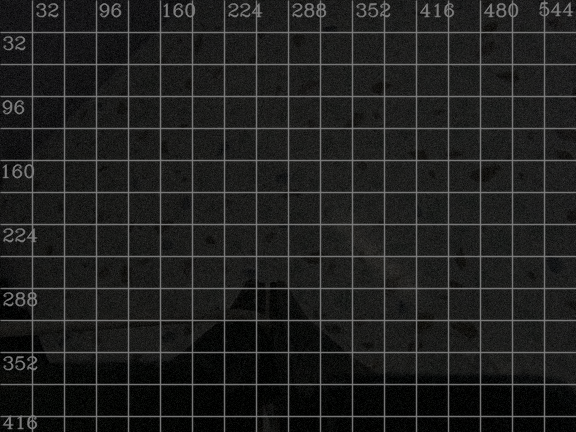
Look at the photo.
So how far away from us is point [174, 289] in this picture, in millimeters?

444

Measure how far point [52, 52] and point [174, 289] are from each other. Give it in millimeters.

395

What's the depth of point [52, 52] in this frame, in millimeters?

597

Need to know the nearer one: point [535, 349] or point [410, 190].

point [535, 349]

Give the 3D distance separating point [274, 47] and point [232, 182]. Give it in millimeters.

182

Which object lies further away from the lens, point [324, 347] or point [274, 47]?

point [274, 47]

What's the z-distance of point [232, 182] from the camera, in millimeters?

472

